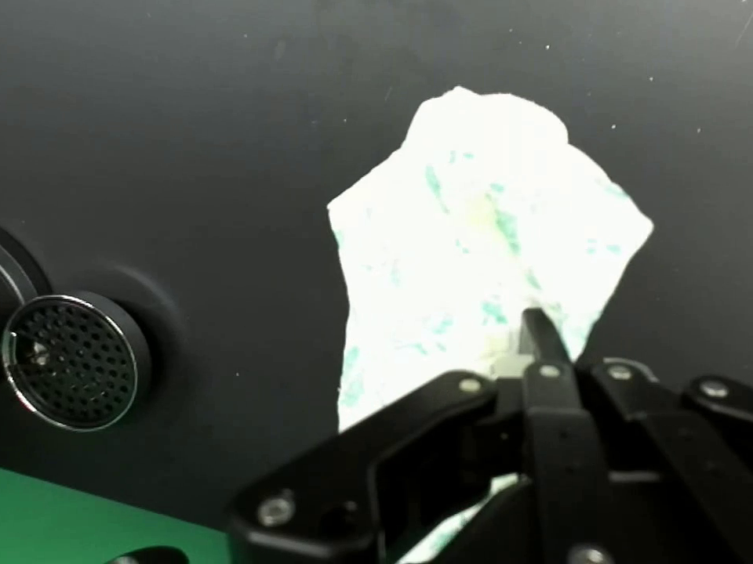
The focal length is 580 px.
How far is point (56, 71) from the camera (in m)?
0.341
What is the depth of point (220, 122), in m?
0.339
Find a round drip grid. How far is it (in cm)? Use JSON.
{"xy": [74, 360], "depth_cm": 36.0}
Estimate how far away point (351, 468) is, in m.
0.094
